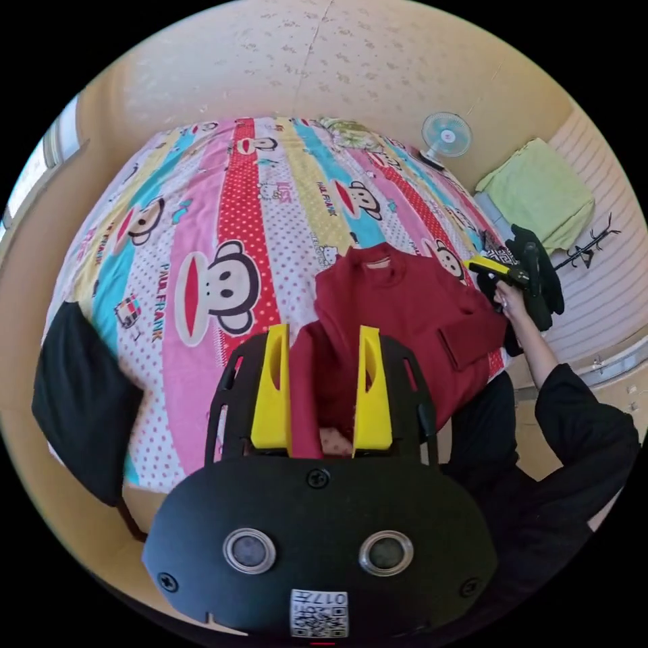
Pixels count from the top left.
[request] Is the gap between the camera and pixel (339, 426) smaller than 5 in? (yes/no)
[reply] no
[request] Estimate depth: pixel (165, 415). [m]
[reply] 0.231 m
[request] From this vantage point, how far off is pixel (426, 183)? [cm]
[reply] 80.2 cm
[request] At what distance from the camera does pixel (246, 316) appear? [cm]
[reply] 33.0 cm
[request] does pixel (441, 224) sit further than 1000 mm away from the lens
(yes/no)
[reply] no
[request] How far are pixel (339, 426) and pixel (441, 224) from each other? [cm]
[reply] 84.7 cm
